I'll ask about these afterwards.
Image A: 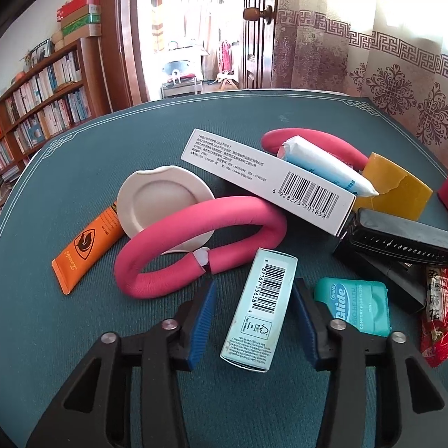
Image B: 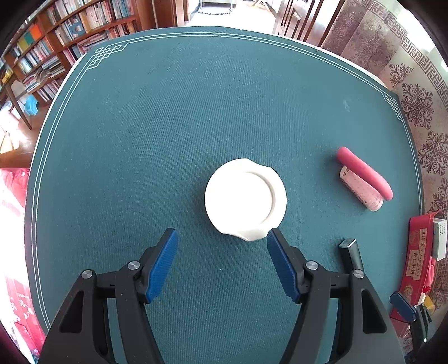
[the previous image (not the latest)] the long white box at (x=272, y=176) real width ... 0.024 m
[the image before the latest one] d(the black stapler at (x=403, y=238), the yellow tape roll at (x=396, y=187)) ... 0.035 m
